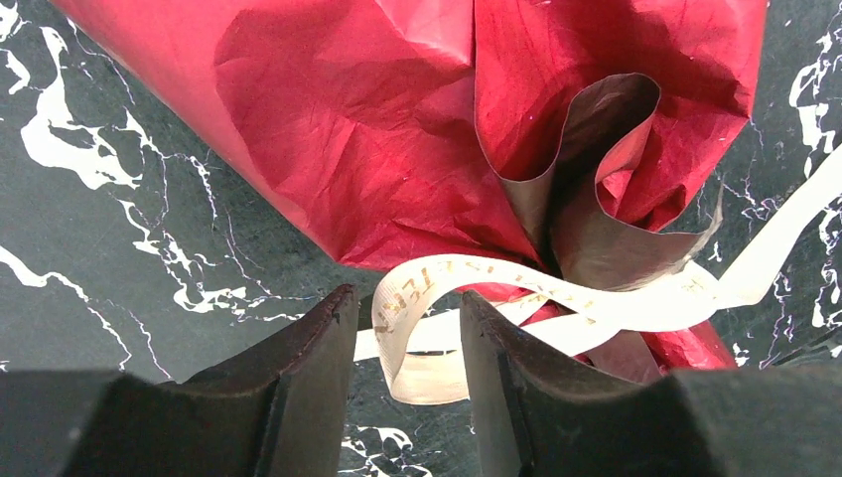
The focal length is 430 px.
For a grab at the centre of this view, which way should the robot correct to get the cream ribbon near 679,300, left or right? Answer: right
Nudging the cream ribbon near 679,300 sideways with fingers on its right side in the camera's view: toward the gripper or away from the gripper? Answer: toward the gripper
